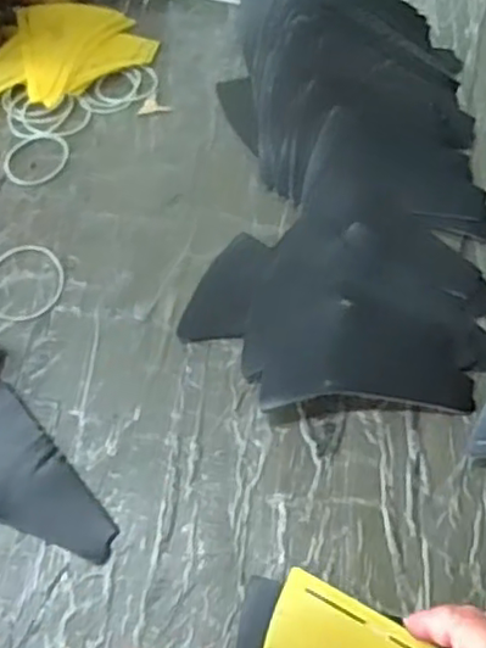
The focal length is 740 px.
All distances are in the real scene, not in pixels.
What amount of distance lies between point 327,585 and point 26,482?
178mm

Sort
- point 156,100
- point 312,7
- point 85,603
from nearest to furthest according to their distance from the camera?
point 85,603 < point 312,7 < point 156,100

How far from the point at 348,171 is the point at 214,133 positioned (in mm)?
108

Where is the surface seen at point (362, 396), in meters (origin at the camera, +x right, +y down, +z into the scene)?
(0.071, 0.043, 0.436)

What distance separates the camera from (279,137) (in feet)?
1.698

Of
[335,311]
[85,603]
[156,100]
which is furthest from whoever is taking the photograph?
[156,100]

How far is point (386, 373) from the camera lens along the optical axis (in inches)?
17.30

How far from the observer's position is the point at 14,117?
0.564 metres

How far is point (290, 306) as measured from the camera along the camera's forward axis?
46.0cm

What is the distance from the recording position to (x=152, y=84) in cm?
57.1

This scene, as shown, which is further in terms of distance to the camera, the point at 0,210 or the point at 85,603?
the point at 0,210

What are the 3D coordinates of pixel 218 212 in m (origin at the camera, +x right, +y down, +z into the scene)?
(-0.016, -0.077, 0.515)

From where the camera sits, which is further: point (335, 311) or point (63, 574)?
point (335, 311)

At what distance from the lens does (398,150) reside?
496 mm

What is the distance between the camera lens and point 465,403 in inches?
16.78

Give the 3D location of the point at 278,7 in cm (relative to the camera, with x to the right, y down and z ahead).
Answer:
(2.5, -22.3, 51.6)

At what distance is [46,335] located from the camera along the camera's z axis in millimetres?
483

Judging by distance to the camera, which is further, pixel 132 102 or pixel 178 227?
pixel 132 102

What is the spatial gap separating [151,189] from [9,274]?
0.364 feet

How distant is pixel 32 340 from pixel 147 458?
0.111 m

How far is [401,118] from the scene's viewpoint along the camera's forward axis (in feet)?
1.639

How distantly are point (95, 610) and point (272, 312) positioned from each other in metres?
0.192

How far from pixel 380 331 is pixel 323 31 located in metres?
0.217
